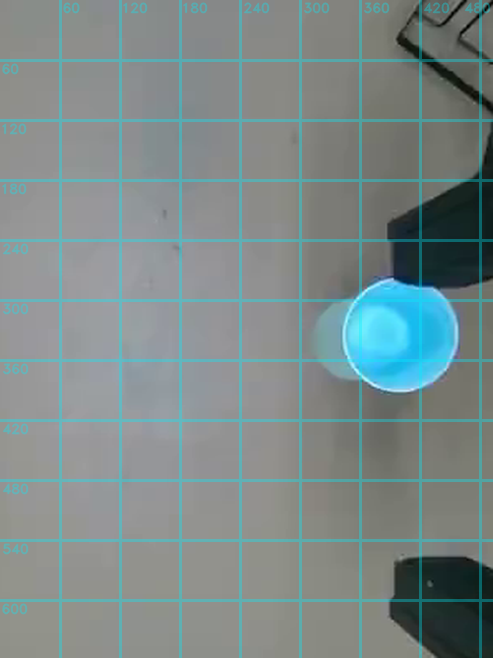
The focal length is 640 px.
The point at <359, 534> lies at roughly 59.4 centimeters from the camera.
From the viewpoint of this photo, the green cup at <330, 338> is 55.7 centimeters away.
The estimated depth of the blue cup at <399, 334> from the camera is 53.2 centimeters.
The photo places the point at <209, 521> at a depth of 58.3 centimeters.
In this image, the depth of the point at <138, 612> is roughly 57.5 centimeters.
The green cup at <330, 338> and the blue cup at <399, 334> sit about 5.8 centimeters from each other.
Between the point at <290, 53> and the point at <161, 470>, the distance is 39.7 centimeters.
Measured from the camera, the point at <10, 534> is 56.7 centimeters away.
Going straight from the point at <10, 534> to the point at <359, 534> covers 32.6 centimeters.
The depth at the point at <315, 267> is 59.7 centimeters.
